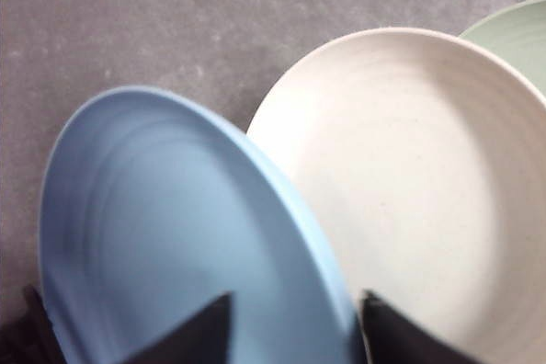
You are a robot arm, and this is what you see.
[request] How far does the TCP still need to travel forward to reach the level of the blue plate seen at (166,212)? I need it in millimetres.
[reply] 54 millimetres
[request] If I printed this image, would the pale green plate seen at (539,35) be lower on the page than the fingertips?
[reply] nope
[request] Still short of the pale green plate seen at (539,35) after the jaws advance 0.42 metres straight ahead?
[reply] nope
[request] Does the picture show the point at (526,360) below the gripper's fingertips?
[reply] yep
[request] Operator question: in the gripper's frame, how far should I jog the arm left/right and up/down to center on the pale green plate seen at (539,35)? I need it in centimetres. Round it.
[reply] 17 centimetres to the right and 9 centimetres up
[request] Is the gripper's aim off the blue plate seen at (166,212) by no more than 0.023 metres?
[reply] nope
